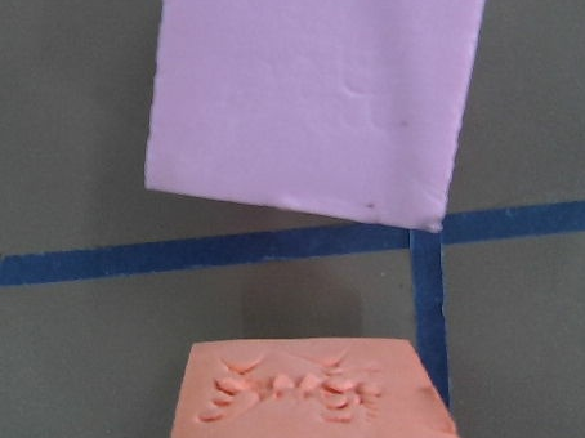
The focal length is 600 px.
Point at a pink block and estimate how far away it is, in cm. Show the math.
Pixel: (321, 26)
Endpoints: (159, 34), (468, 82)
Size in the image = sqrt((468 - 159)^2 + (82 - 34)^2) = 313 px
True size ≈ 6.1 cm
Distance from the camera = focal length * true size / size in the image = 600 * 6.1 / 313 = 11.7 cm
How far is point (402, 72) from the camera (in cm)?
11.7
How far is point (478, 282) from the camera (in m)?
0.19
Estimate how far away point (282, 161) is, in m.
0.12
